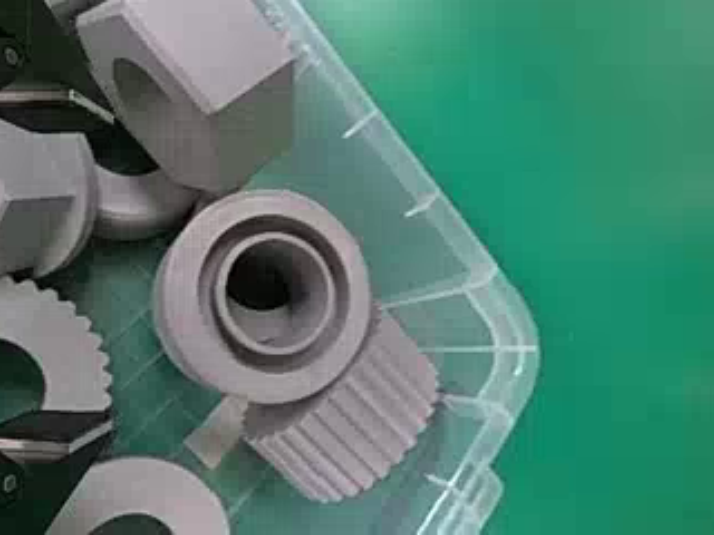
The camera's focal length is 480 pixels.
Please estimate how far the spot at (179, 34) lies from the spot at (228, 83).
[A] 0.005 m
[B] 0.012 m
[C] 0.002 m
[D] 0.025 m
D
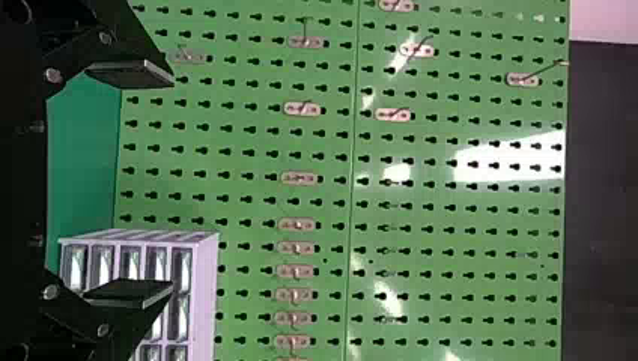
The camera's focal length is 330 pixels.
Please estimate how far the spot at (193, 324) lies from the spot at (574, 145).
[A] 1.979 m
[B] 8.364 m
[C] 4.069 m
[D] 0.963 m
D
